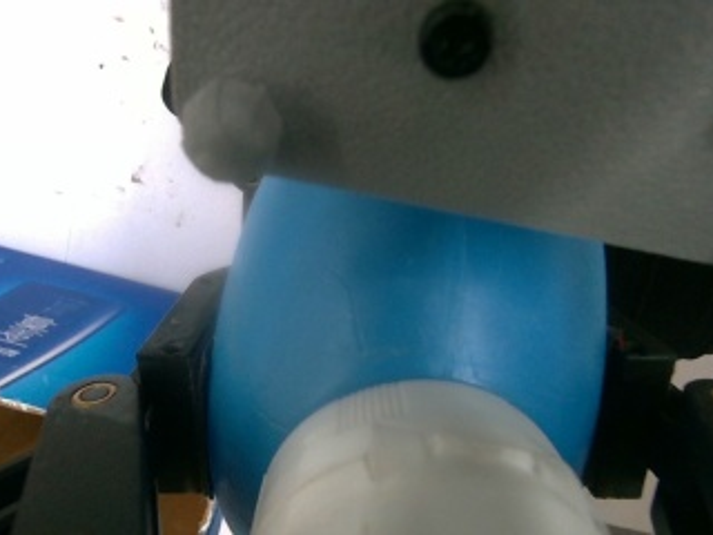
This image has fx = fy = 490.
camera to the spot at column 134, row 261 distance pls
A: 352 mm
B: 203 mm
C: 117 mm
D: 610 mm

A

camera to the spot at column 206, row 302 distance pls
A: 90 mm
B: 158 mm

A

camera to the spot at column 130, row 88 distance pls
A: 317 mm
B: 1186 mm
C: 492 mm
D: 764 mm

A

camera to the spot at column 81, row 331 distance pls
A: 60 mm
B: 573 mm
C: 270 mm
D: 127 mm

C

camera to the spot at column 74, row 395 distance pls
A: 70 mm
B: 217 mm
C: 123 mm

A

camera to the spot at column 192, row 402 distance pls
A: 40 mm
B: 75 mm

B

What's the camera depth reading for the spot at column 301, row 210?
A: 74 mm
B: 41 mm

A

